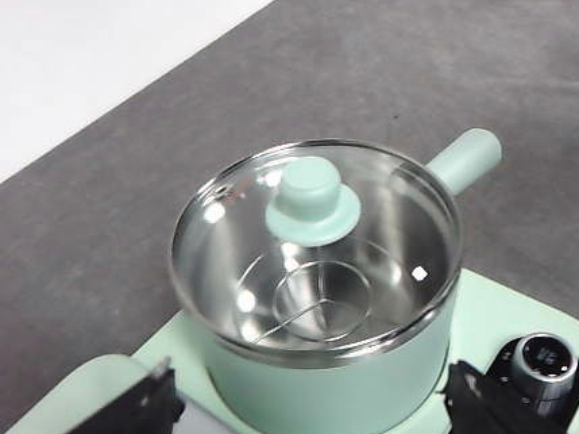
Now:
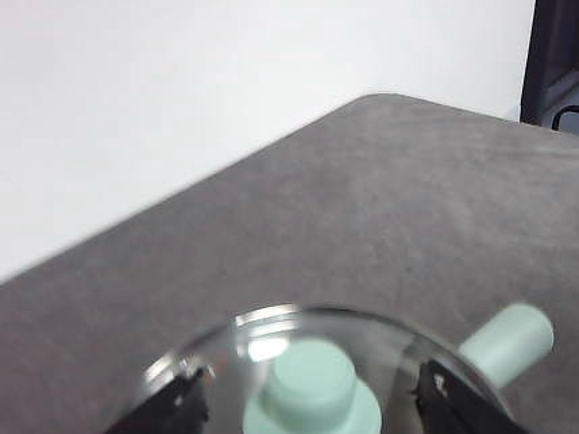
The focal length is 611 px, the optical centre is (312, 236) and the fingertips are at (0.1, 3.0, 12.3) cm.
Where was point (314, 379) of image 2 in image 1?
[310, 178]
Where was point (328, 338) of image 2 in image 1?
[321, 157]
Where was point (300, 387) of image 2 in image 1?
[300, 184]
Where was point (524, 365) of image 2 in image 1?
[477, 175]
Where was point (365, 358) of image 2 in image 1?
[349, 174]
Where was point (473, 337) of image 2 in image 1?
[437, 157]
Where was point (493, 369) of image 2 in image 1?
[451, 178]
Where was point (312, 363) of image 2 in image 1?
[308, 168]
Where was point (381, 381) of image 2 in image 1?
[362, 190]
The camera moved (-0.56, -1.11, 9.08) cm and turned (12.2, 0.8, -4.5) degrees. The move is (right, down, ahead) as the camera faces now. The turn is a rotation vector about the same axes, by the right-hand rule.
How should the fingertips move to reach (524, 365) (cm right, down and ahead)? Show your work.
In image 1: (477, 175)
Lens distortion: small
Corrected for the turn = (477, 175) rotated by (-12.2, -0.8, 4.5) degrees = (468, 318)
Shift in x = 468 - 524 = -56 px
Pixels from centre = 468 - 312 = 156 px
Depth = (focal length × move right - pixels from centre × move ahead) / shift = (611 × (-0.56) - 156 × 9.08) / (-56) = (-342.16 - 1416.48) / (-56) = -1758.64 / (-56) = 31.4 cm
Right of the camera = (x - centre x) × depth / focal length = (524 - 312) × 31.4 / 611 = 10.9 cm
Down from the camera = (y - centre y) × depth / focal length = (365 - 236) × 31.4 / 611 = 6.6 cm
Offset = (right, down, depth) - fingertips = (10.9, 6.6, 31.4) - (0.1, 3.0, 12.3) = (10.8, 3.6, 19.1) cm
Between the fingers? no
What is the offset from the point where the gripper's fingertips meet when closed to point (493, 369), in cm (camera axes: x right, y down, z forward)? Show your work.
In image 1: (451, 178)
Lens distortion: small
Corrected for the turn = (451, 178) rotated by (-12.2, -0.8, 4.5) degrees = (442, 319)
Shift in x = 442 - 493 = -51 px
Pixels from centre = 442 - 312 = 130 px
Depth = (focal length × move right - pixels from centre × move ahead) / shift = (611 × (-0.56) - 130 × 9.08) / (-51) = (-342.16 - 1180.4) / (-51) = -1522.56 / (-51) = 29.9 cm
Right of the camera = (x - centre x) × depth / focal length = (493 - 312) × 29.9 / 611 = 8.9 cm
Down from the camera = (y - centre y) × depth / focal length = (369 - 236) × 29.9 / 611 = 6.5 cm
Offset = (right, down, depth) - fingertips = (8.9, 6.5, 29.9) - (0.1, 3.0, 12.3) = (8.8, 3.5, 17.6) cm
Between the fingers? no
